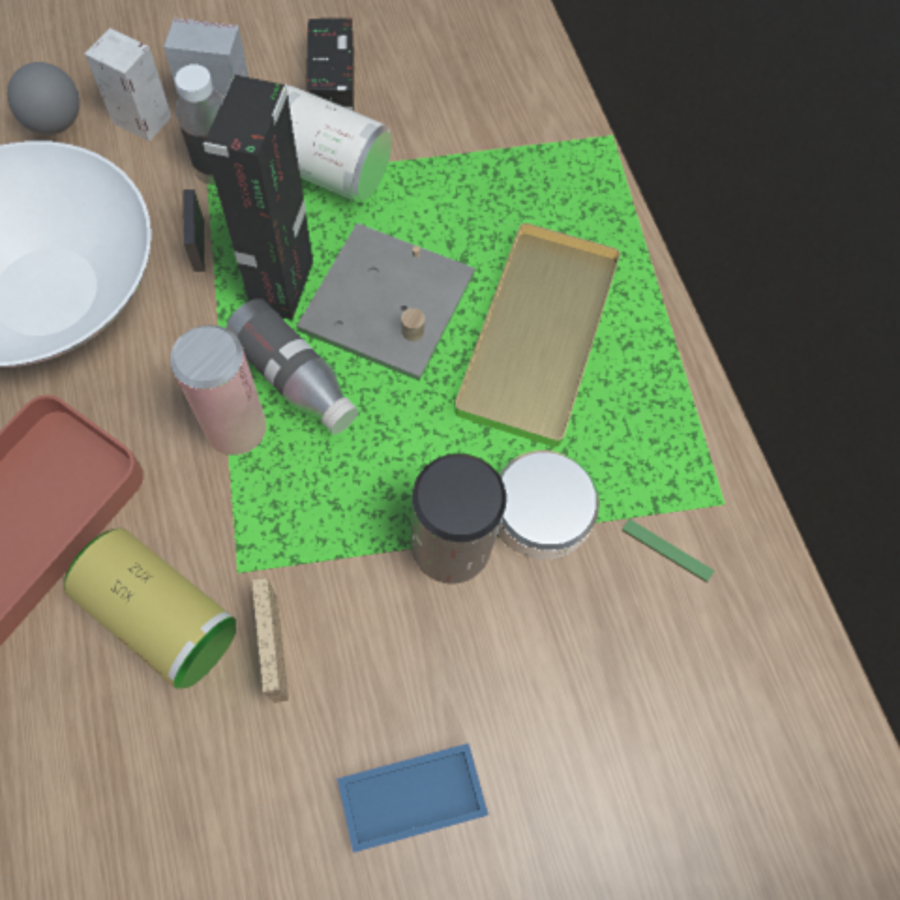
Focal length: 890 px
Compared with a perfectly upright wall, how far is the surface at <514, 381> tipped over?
approx. 90 deg
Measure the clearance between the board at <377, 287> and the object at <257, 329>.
approx. 1.2 cm
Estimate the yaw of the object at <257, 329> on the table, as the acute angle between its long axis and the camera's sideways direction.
approx. 47 deg
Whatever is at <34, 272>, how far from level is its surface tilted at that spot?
approx. 0 deg
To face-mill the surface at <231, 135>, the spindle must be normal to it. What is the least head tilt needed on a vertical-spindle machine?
approx. 0 deg
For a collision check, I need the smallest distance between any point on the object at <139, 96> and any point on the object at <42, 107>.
approx. 2.5 cm
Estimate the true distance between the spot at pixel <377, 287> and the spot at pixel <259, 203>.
approx. 17.8 cm
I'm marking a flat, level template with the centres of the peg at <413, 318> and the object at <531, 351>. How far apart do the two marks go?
approx. 11.3 cm
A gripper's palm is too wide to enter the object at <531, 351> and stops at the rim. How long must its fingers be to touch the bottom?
approx. 1.4 cm
